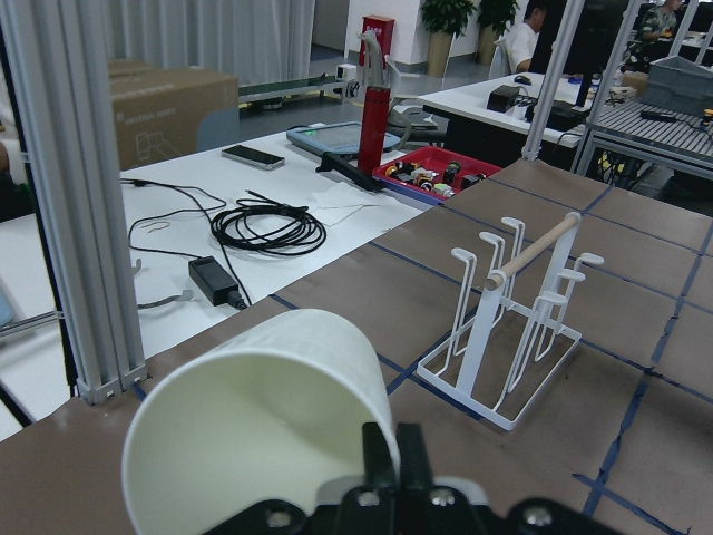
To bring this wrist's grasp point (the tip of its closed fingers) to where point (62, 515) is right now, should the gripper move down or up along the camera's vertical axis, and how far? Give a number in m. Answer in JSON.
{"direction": "down", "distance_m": 0.156}

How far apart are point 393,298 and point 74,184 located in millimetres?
470

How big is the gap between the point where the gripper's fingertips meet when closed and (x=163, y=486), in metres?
0.07

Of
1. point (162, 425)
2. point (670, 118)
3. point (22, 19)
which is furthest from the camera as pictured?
point (670, 118)

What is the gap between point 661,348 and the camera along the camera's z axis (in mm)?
746

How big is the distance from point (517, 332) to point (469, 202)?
0.45m

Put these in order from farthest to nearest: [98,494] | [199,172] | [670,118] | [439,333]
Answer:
[670,118] → [199,172] → [439,333] → [98,494]

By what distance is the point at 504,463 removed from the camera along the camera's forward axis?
0.55 meters

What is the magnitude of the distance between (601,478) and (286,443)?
460 millimetres

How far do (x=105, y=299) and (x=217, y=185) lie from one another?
77.7 centimetres

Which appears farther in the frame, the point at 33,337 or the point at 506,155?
the point at 506,155

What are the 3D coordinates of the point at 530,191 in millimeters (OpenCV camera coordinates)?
(405, -185, 1221)

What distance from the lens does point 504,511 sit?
497 mm

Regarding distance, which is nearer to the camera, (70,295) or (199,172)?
(70,295)

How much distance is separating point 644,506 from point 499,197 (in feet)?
2.48

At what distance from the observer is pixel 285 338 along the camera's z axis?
0.542 ft

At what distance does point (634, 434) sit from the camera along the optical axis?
599 mm

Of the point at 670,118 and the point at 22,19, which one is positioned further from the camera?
the point at 670,118

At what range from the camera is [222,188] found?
1219 mm

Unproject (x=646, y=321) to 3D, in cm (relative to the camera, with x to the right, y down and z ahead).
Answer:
(44.6, 8.1, 80.1)

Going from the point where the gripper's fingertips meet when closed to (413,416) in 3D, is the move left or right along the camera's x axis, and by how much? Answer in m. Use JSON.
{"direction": "right", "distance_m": 0.050}

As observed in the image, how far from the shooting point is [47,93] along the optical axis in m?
0.39

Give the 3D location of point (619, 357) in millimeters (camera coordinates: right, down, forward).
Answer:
(362, 122, 718)

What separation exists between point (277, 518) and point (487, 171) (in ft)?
4.62

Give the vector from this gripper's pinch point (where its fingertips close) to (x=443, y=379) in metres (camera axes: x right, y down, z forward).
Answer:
(0.093, 0.079, 0.481)

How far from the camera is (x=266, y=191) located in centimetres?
123.9

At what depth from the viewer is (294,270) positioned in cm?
96.2
